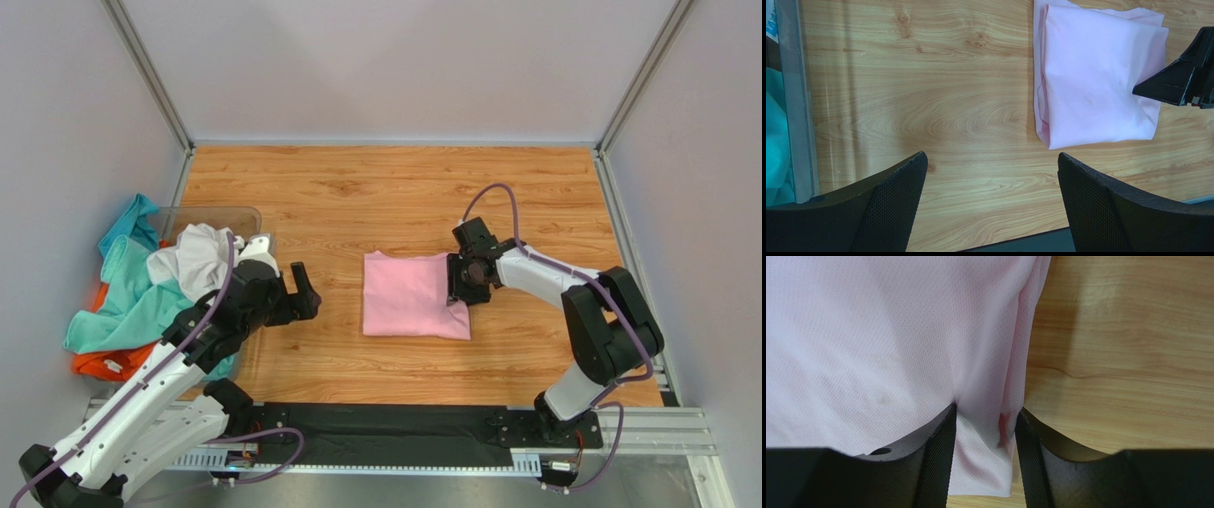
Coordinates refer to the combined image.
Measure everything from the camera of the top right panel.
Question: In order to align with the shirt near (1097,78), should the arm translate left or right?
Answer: right

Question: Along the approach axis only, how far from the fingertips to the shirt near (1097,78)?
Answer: 19.0 cm

